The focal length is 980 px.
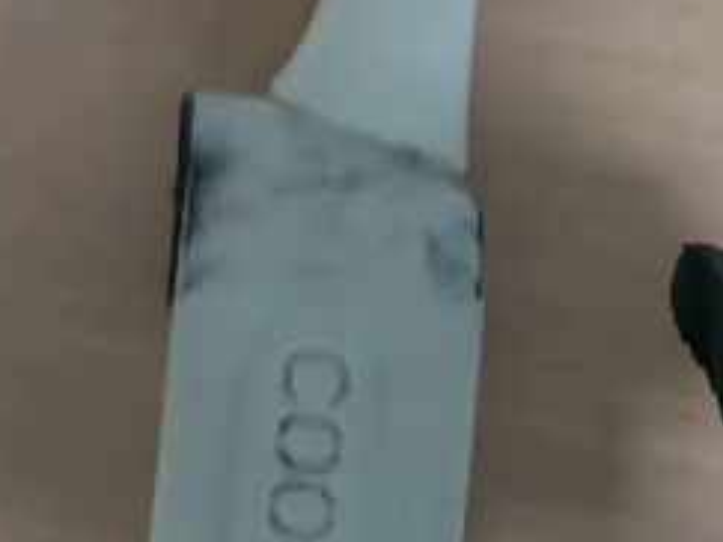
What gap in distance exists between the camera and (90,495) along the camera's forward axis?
0.510 feet

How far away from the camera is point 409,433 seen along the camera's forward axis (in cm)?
13.7

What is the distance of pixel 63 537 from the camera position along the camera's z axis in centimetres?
15.4

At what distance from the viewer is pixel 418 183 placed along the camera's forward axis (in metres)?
0.141

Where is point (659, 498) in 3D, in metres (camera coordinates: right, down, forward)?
(0.049, 0.038, 0.168)

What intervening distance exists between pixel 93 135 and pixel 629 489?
10.9 cm

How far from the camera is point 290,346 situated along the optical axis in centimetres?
13.5

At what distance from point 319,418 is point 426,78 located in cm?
5.3

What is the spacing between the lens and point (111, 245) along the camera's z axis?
163 mm

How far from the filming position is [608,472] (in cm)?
16.8

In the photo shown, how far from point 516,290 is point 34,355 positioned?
0.082m

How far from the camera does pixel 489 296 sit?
16.9 cm

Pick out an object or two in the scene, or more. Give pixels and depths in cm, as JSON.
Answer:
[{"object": "knife", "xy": [322, 445], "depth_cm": 13.4}]

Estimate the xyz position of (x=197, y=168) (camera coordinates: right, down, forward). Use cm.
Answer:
(-2.3, -1.4, 13.4)
